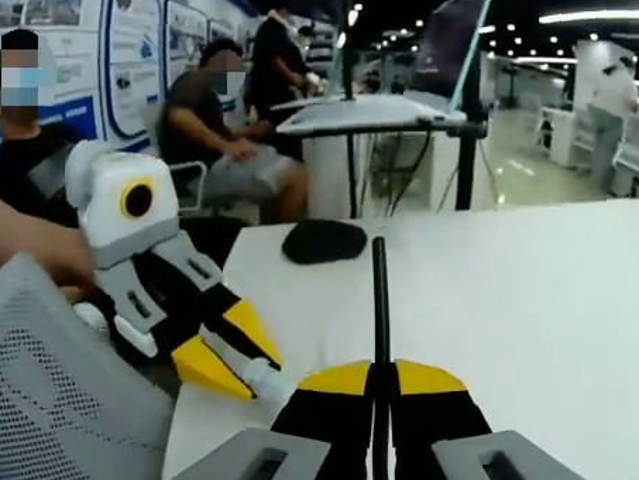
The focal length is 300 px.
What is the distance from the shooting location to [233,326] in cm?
17.1

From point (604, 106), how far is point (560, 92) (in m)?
1.928

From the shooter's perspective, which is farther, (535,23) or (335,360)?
(535,23)

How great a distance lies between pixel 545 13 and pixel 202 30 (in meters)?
4.957

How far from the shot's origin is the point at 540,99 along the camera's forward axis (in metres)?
3.399

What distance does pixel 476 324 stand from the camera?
0.771 feet

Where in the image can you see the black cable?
(380, 290)

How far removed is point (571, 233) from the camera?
0.335m

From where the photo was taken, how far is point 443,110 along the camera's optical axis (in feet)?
1.232

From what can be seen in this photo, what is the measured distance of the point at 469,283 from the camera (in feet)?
0.935

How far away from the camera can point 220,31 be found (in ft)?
8.612

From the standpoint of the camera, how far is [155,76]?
1.804 metres

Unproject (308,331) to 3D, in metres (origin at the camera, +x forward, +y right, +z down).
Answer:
(0.257, -0.012, 0.080)

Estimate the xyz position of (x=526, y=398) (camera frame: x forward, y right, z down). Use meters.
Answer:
(0.156, 0.143, 0.122)

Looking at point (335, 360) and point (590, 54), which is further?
point (590, 54)

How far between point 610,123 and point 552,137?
110.6cm

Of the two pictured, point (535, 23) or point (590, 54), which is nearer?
point (590, 54)

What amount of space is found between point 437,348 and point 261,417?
14.8 cm
